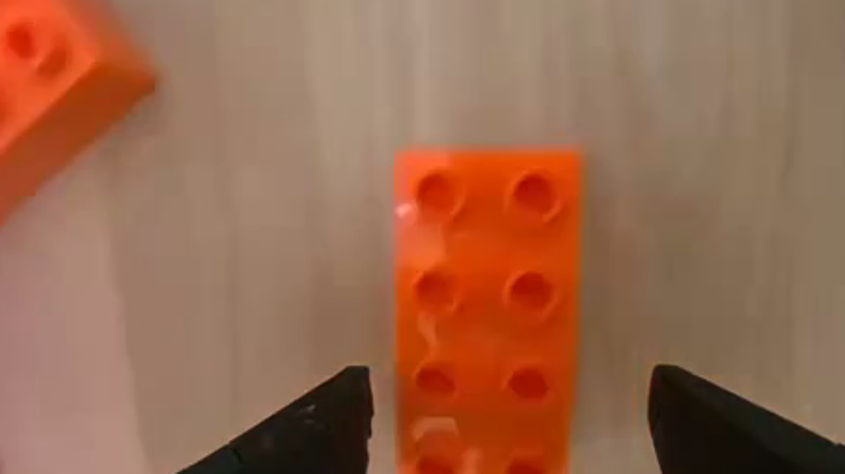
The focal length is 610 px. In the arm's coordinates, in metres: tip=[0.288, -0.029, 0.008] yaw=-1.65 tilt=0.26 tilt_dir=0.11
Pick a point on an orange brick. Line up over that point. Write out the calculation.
Orange brick: pixel (487, 321)
Going straight down, the gripper lands at: (513, 405)
Offset right in the image ≈ -0.005 m
Offset up in the image ≈ 0.016 m
Image right, in the arm's axes = (cos(yaw), sin(yaw)) = (cos(-1.65), sin(-1.65)) = (-0.079, -0.997)
Image up, in the arm's axes = (-sin(yaw), cos(yaw)) = (0.997, -0.079)
Move = offset right * image right + offset up * image up = -0.005 * (-0.079, -0.997) + 0.016 * (0.997, -0.079) = (0.016, 0.004) m
New position = tip + move = (0.288, -0.029) + (0.016, 0.004) = (0.304, -0.025) m
Length of the move = sqrt(0.016^2 + 0.004^2) = 0.016 m
Lined up to begin with (within 0.02 m)? 0.016 < 0.02, so yes
